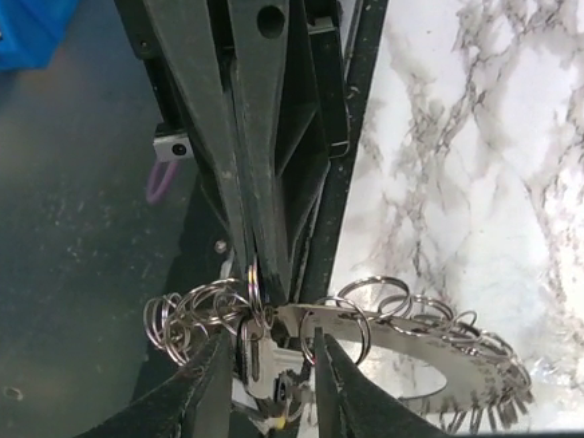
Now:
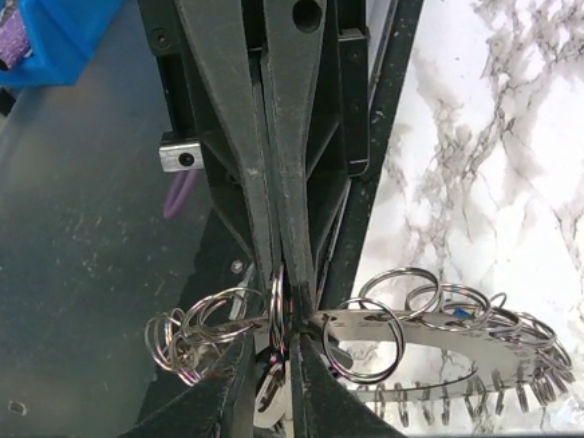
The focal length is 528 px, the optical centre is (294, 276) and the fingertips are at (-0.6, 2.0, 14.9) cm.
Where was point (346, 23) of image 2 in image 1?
[317, 9]
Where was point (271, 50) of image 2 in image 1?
[238, 57]
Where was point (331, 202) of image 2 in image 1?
[308, 189]
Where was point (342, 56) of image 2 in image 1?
[313, 49]
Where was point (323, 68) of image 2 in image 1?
[290, 68]
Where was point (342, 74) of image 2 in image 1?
[315, 65]
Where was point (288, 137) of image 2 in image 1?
[257, 141]
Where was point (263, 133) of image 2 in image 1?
[234, 138]
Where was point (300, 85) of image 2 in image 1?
[267, 90]
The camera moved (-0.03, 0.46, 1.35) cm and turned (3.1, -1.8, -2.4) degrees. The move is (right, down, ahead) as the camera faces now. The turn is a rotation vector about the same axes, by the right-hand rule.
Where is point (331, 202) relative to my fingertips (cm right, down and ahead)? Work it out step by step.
Same point in image 1: (308, 189)
Lens distortion: small
With the camera's turn undone = (308, 189) rotated by (-3.1, 1.8, 2.4) degrees = (327, 219)
Disparity in y = 219 - 202 = 17 px
Pixels from centre = 219 - 276 = -57 px
Depth = (focal length * move down - pixels from centre * move ahead) / disparity = (528 * 0.46 - (-57) * 1.35) / 17 = (242.88 - (-76.95)) / 17 = 319.83 / 17 = 18.8 cm
Right of the camera = (x - centre x) * depth / focal length = (331 - 294) * 18.8 / 528 = 1.3 cm
Down from the camera = (y - centre y) * depth / focal length = (202 - 276) * 18.8 / 528 = -2.6 cm
From the fingertips = (right, down, depth) - fingertips = (1.3, -2.6, 18.8) - (-0.6, 2.0, 14.9) = (1.9, -4.6, 3.9) cm
Would closing now pinch that exact spot? no
